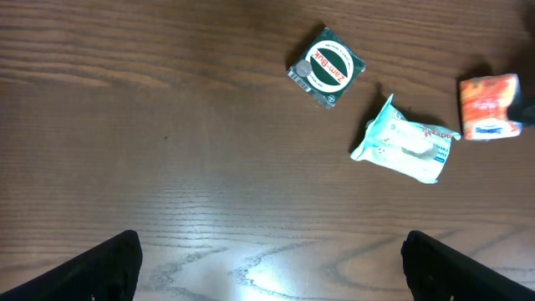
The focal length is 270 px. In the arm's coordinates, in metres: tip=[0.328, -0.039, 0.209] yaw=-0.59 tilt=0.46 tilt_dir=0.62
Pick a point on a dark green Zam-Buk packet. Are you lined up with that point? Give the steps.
Dark green Zam-Buk packet: pixel (323, 72)
Going straight down, the gripper lands at: (234, 175)
Gap right in the picture ≈ 0.094 m
Gap up in the picture ≈ 0.116 m
Picture right, in the arm's axes = (cos(yaw), sin(yaw)) = (cos(-0.59), sin(-0.59)) = (0.831, -0.556)
Picture up, in the arm's axes = (-sin(yaw), cos(yaw)) = (0.556, 0.831)
Move = gap right · picture right + gap up · picture up = 0.094 · (0.831, -0.556) + 0.116 · (0.556, 0.831) = (0.143, 0.044) m
Goal = tip + move = (0.328, -0.039) + (0.143, 0.044) = (0.471, 0.005) m
Length of the move = √(0.143² + 0.044²) = 0.150 m
Lined up (within 0.02 m)? 0.150 ≥ 0.02, so no
